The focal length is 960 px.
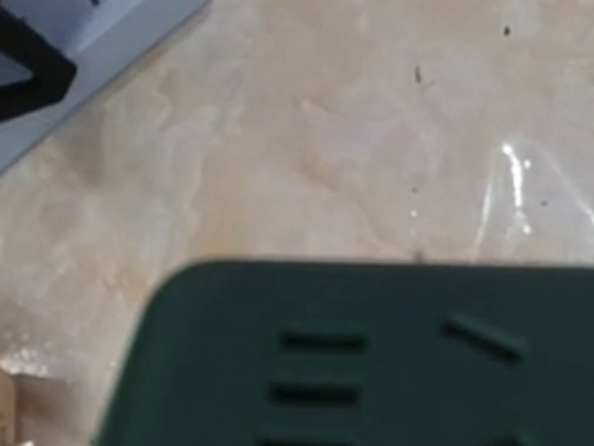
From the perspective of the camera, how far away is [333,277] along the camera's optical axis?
3.59 inches

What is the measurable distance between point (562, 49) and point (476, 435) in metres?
0.24

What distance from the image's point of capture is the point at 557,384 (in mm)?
78

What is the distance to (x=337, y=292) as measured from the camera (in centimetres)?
8.9

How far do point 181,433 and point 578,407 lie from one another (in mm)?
32

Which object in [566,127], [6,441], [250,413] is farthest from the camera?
[6,441]

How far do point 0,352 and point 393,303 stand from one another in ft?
0.90

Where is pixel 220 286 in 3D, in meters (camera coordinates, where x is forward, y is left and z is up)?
(0.090, 0.007, -0.006)

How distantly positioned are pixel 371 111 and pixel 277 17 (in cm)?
5.2

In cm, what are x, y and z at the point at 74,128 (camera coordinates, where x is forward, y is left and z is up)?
(34.8, 8.2, 3.4)

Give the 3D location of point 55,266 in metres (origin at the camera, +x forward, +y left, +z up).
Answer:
(0.334, 0.085, -0.015)

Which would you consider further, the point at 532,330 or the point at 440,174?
the point at 440,174

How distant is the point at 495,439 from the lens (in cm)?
7.4

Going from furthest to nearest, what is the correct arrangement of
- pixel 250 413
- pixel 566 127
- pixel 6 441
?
pixel 6 441 → pixel 566 127 → pixel 250 413

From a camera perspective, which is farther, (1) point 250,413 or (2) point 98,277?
(2) point 98,277

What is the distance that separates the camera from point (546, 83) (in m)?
0.29

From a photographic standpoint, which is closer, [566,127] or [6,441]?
[566,127]

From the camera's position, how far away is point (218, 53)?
1.104 ft

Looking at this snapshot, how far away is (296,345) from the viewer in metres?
0.08

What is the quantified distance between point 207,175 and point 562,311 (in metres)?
0.25

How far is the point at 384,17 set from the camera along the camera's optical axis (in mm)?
319

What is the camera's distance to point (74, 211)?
338mm

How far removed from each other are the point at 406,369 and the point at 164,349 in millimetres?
21
